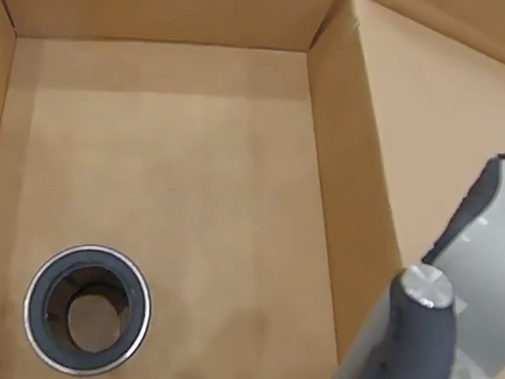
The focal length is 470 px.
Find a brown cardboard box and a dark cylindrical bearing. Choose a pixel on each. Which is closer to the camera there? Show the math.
Brown cardboard box: at (270, 142), depth ≈ 29.6 cm
Dark cylindrical bearing: at (91, 279), depth ≈ 21.5 cm
Comparison: 21.5 < 29.6
Closer: dark cylindrical bearing
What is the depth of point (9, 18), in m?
0.296
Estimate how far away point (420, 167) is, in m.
0.236
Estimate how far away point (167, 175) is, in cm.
28.3
